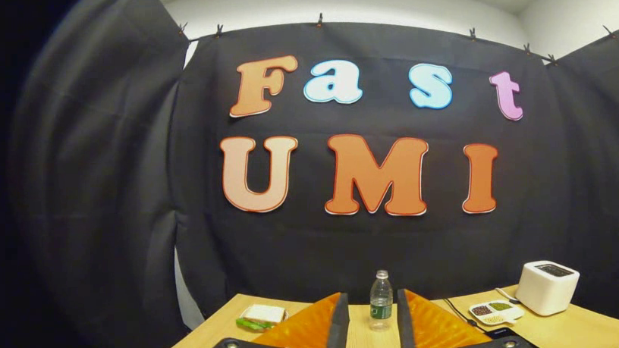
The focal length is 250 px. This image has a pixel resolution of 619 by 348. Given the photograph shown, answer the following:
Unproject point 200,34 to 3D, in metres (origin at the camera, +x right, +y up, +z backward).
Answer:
(-0.809, 1.022, -1.253)

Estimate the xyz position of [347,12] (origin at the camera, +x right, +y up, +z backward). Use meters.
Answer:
(0.143, 1.054, -1.097)

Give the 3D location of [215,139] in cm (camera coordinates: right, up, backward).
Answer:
(-40.4, 15.7, -95.9)

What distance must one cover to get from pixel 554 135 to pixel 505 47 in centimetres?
55.7

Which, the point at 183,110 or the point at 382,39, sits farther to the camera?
the point at 183,110

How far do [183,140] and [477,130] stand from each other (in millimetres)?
1233

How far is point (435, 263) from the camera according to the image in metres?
0.777

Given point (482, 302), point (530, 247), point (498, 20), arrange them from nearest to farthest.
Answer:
point (482, 302), point (530, 247), point (498, 20)

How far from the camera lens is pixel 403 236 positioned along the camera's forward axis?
0.805 meters

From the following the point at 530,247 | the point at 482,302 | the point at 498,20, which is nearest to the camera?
the point at 482,302

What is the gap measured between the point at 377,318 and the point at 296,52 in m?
1.128

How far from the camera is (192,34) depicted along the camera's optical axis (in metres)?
1.273

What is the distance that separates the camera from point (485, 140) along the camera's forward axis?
29.48 inches

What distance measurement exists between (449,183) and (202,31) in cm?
177.4

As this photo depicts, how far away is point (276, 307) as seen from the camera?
0.650m

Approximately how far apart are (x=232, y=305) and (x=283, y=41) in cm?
119.8

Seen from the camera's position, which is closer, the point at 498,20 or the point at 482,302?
the point at 482,302

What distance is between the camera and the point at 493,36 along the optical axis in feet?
3.071

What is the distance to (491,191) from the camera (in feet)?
2.427

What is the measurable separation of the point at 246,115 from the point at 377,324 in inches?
37.11

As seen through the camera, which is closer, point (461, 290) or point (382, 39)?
point (461, 290)

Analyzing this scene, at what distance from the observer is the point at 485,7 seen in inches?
37.51

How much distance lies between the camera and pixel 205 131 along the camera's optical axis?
0.978 m
